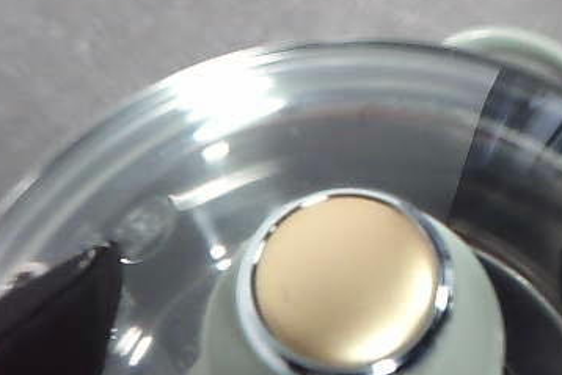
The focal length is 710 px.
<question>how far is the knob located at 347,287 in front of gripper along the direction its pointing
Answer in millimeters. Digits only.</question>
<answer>12</answer>
